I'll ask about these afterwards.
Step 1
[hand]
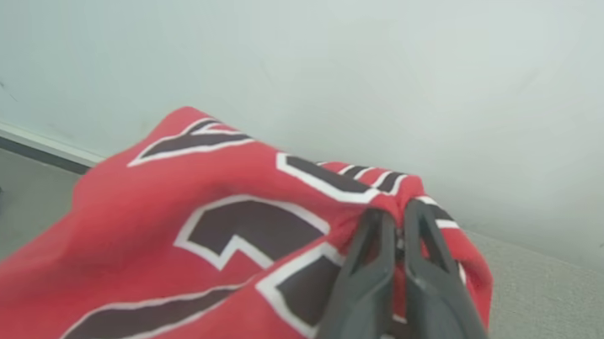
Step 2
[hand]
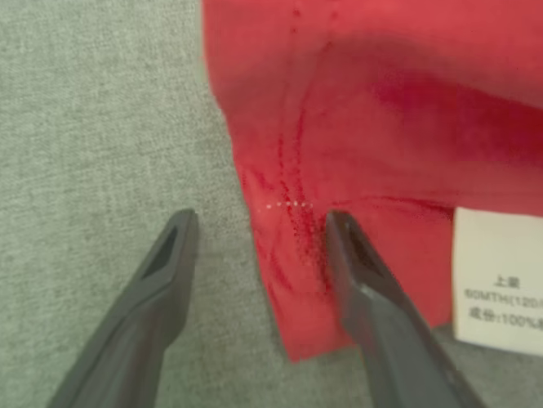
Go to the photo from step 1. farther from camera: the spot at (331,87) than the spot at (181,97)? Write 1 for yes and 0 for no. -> 0
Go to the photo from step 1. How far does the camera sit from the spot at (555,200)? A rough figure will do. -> 51 cm
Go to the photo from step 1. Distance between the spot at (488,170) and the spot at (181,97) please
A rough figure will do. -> 43 cm
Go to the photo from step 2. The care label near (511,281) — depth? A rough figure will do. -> 10 cm
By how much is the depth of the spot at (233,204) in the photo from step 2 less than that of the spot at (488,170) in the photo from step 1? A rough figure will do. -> 41 cm
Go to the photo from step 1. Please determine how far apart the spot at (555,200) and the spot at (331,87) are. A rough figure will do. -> 34 cm
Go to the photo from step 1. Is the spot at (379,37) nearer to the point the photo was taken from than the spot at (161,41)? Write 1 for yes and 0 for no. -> 1
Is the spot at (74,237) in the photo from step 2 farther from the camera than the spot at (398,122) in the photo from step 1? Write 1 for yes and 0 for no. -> 0
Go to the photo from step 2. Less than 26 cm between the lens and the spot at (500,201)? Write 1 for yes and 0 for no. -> 1
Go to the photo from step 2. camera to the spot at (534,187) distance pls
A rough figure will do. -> 10 cm
